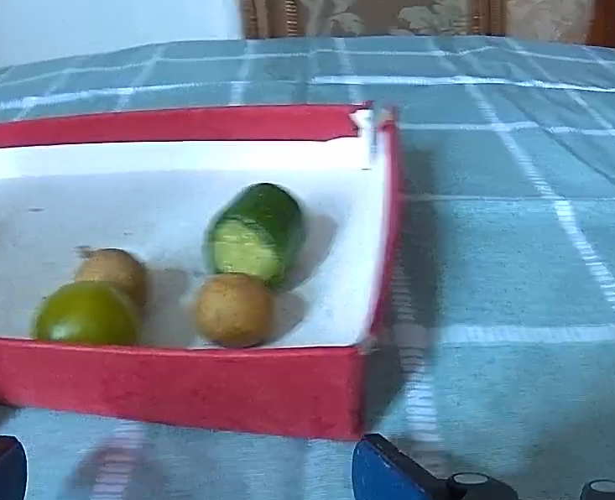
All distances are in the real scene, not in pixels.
Point column 480, row 400 lies at a distance from point column 426, row 260 of about three inches.
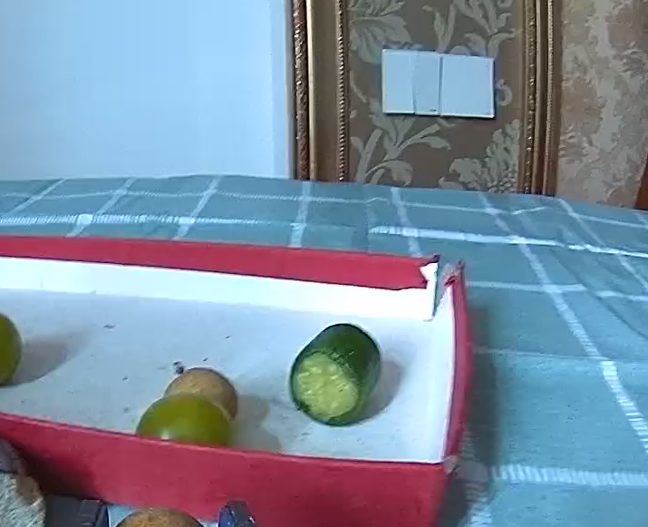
Point column 376, row 287 lies at a distance from point column 626, row 437 of about six inches.
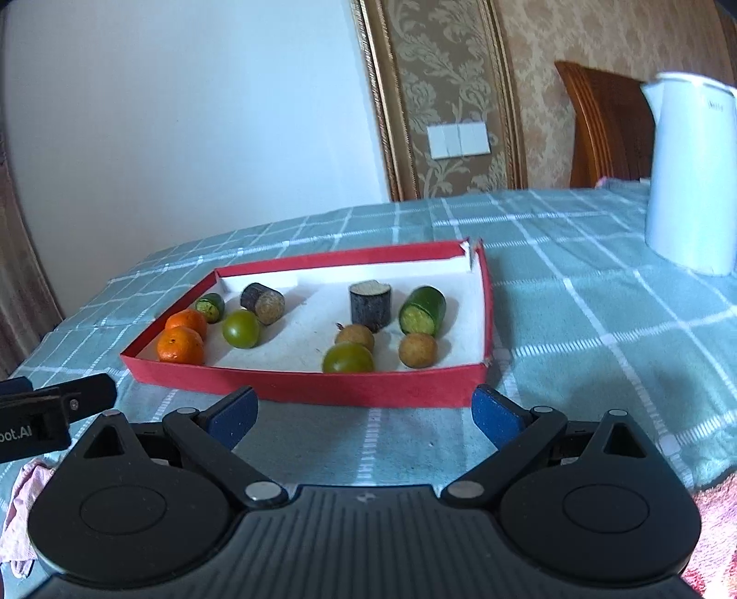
Point column 384, row 462 lies at a distance from point column 595, row 263 of about twelve inches.
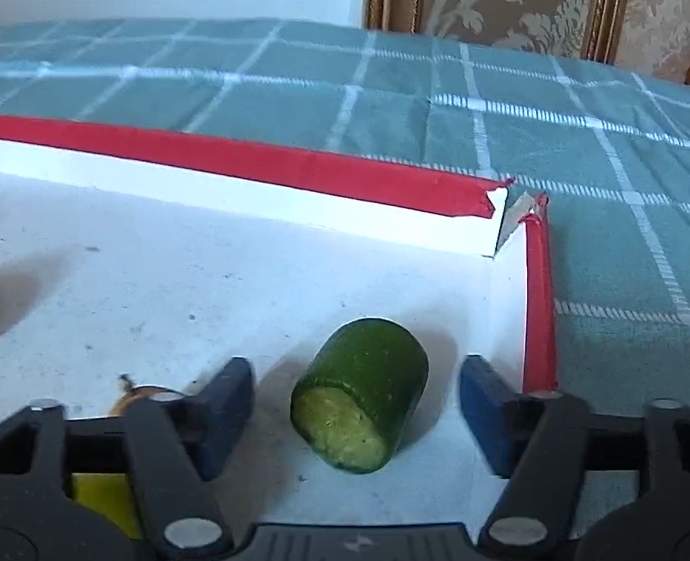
Point column 685, row 117 lies at a distance from point column 306, row 456 of about seventeen inches.
